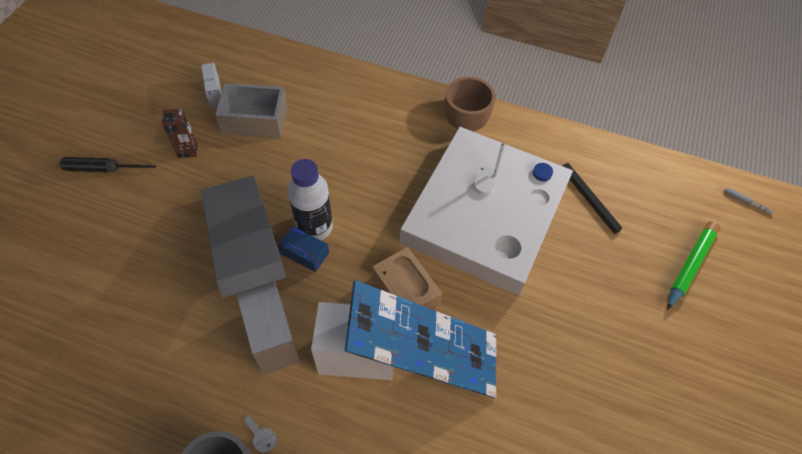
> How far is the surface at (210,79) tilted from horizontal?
0°
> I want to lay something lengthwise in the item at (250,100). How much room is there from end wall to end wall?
7 cm
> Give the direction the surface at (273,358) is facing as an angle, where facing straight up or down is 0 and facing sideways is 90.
90°
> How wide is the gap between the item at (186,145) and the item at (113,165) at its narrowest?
3 cm
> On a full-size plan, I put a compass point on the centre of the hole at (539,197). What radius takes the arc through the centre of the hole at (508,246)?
9 cm
